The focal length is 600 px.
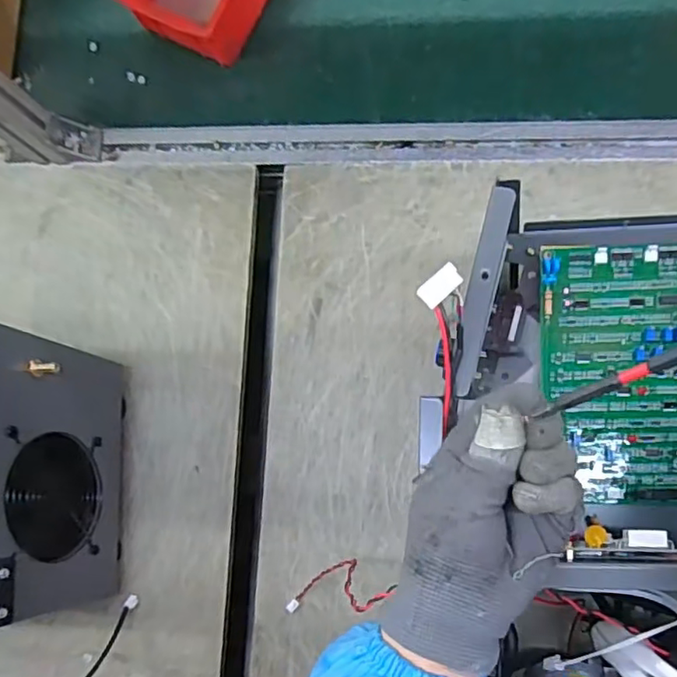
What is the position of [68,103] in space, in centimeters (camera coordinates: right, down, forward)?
(-29.5, -25.1, 80.5)

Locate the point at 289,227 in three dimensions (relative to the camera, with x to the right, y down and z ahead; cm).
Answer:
(-4.6, -11.0, 69.7)

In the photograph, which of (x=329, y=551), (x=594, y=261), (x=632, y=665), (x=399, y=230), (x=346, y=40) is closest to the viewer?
(x=632, y=665)

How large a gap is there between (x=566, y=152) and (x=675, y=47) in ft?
0.481

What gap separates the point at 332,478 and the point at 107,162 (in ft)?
1.465

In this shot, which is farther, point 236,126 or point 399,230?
point 236,126

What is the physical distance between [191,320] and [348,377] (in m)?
0.186

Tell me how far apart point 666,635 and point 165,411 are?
0.542 meters

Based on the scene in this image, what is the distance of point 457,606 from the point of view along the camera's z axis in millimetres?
259

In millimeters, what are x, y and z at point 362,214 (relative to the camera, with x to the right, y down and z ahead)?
(31, -123, 675)

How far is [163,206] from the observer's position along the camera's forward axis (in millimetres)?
748

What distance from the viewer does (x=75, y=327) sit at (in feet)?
2.401

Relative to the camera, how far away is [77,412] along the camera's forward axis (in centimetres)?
59.5

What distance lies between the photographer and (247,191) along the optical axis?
2.368 feet

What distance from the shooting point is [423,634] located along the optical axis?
26.4 centimetres

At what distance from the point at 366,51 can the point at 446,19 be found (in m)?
0.091

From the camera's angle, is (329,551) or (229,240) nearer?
(329,551)

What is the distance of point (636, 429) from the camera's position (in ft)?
1.257

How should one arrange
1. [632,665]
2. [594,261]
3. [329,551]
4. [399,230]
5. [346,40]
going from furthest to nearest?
[346,40], [399,230], [329,551], [594,261], [632,665]

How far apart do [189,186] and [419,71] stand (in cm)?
28.0

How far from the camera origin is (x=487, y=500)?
261 millimetres

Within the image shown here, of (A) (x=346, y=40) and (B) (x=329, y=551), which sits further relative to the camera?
(A) (x=346, y=40)

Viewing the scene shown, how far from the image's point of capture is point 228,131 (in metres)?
0.755
